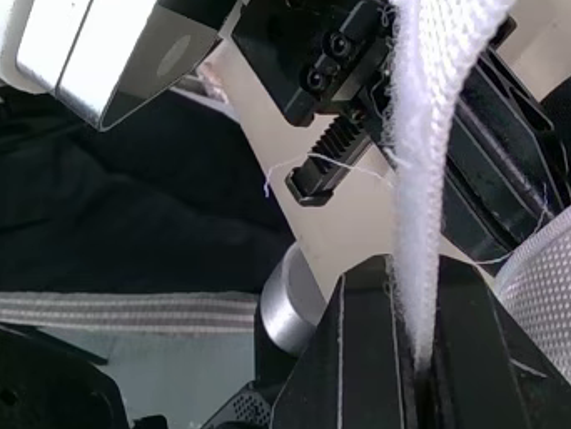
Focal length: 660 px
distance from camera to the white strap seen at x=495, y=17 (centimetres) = 6.4
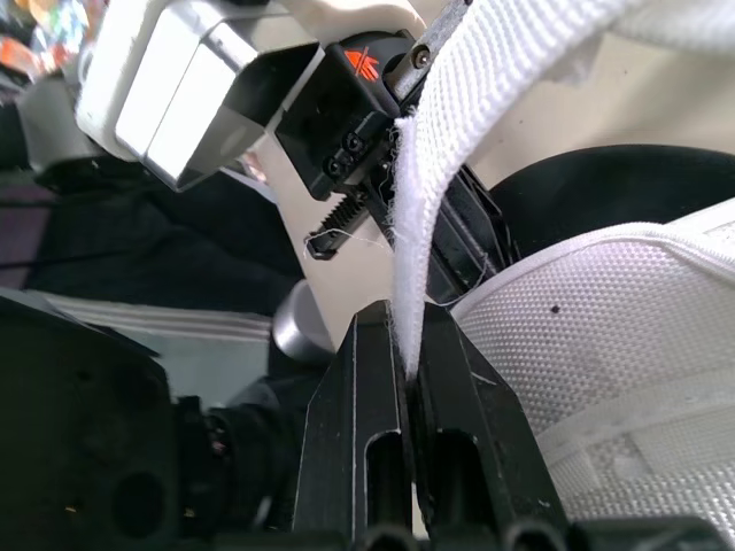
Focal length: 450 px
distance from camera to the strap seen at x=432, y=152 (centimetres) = 6.8
